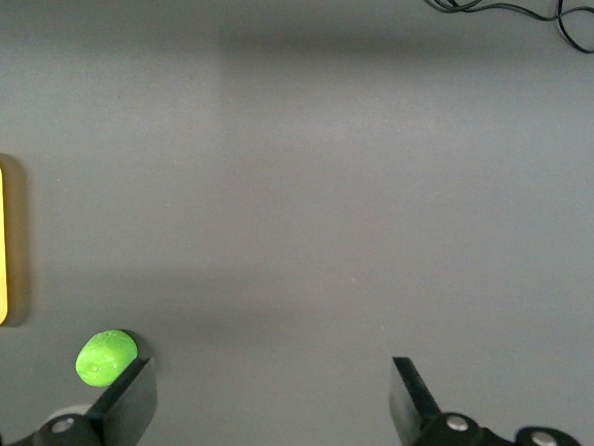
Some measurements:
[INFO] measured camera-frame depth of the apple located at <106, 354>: 54.9 cm
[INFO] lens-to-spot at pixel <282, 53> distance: 54.9 cm
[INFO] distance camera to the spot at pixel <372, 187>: 57.3 cm
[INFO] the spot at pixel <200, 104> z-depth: 55.9 cm
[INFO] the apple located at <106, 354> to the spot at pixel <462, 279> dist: 52.5 cm
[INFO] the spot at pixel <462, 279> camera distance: 59.0 cm
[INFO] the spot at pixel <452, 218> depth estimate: 57.8 cm
